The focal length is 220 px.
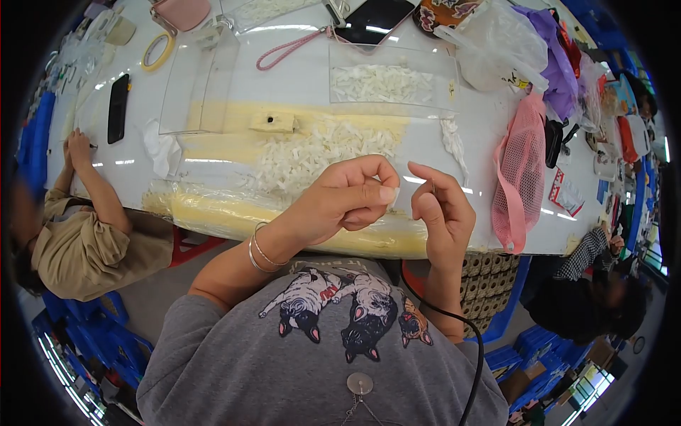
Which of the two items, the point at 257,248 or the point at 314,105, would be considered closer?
the point at 257,248

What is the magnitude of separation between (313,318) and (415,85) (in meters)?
0.35

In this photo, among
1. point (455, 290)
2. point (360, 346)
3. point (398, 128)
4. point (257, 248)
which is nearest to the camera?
point (360, 346)

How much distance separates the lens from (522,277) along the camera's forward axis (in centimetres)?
57.8

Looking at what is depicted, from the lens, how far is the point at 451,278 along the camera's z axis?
0.26m

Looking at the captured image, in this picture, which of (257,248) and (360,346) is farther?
(257,248)

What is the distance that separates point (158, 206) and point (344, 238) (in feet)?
1.21

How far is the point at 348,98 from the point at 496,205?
32.3 cm

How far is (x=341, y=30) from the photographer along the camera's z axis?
0.26 meters

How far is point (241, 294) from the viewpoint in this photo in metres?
0.27

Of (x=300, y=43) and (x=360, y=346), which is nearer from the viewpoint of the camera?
(x=360, y=346)

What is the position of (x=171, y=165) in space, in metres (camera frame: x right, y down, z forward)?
(-0.299, -0.090, 0.286)

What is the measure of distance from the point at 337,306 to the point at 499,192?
34.9cm

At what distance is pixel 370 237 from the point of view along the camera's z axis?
0.34m

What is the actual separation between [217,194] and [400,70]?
35.6 cm

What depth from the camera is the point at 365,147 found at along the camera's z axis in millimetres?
310

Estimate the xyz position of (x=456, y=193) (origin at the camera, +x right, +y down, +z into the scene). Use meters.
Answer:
(0.119, -0.024, 0.205)

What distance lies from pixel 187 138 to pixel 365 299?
1.230ft

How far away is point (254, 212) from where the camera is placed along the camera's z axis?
1.070 feet

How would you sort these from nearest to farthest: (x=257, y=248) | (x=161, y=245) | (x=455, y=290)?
(x=257, y=248) → (x=455, y=290) → (x=161, y=245)

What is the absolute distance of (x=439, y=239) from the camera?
21.6cm

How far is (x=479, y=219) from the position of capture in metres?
0.35

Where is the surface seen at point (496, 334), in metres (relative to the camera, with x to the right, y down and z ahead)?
(0.647, 0.496, 0.646)
